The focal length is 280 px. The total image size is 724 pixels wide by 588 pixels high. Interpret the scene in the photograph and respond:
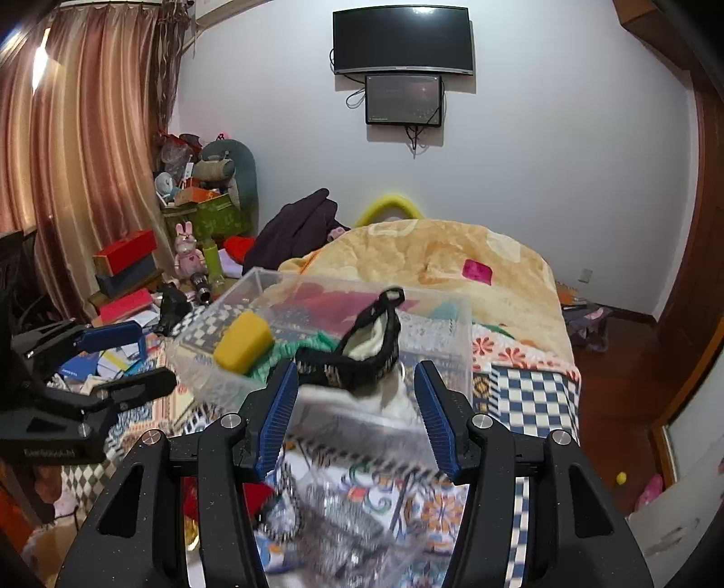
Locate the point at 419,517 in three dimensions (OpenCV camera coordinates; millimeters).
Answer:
(49, 162, 159)

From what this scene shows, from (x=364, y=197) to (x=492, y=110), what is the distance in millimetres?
895

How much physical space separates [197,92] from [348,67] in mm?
1206

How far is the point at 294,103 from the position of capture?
133.5 cm

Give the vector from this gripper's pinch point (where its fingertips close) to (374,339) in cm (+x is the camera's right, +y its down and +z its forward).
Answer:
(1.6, -0.4, 9.9)

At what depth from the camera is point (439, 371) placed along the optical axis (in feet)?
0.922

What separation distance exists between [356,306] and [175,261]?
1.037m

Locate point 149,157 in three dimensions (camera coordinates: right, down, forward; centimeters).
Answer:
(-141.2, -98.7, 135.4)

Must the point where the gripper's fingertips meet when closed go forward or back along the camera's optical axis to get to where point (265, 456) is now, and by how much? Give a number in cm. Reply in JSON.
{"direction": "back", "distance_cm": 6.1}

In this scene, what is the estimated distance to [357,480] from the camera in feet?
0.622

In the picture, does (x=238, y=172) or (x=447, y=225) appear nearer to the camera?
(x=447, y=225)

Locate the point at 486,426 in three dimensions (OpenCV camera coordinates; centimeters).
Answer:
(3.9, 3.8, 7.0)

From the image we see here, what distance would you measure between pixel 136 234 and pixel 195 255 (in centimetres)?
33.7

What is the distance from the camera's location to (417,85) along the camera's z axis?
1.058m

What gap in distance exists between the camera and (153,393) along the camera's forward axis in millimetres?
121

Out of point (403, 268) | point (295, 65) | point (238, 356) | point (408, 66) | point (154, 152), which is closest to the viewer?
point (238, 356)

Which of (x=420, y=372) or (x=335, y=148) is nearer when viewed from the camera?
(x=420, y=372)

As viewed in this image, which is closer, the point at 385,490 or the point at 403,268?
the point at 385,490

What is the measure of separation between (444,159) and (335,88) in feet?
2.388

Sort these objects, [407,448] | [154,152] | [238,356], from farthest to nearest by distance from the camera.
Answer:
[154,152], [238,356], [407,448]

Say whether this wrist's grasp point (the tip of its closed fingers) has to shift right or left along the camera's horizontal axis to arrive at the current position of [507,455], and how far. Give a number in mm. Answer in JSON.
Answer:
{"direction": "right", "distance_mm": 40}

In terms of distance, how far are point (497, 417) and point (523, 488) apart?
0.079 m

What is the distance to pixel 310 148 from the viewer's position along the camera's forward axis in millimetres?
1470

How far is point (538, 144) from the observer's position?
106.0 cm

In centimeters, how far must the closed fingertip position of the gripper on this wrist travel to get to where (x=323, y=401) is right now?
5.1

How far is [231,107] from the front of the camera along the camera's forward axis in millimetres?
1421

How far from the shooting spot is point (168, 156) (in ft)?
4.844
